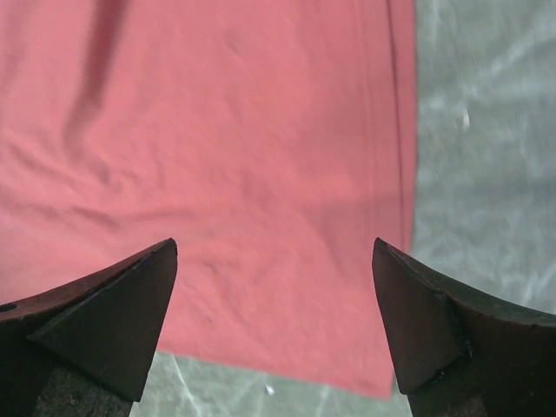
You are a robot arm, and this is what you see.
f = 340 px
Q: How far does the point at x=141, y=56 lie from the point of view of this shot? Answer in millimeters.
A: 254 millimeters
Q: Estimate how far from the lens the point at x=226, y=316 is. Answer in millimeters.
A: 292 millimeters
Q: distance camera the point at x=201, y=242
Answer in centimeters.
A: 28.0 centimeters
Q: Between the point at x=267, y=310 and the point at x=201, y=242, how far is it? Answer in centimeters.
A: 7.7 centimeters
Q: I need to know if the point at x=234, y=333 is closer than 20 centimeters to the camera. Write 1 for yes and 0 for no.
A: 0
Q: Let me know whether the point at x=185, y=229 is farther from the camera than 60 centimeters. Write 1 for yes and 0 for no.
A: 0
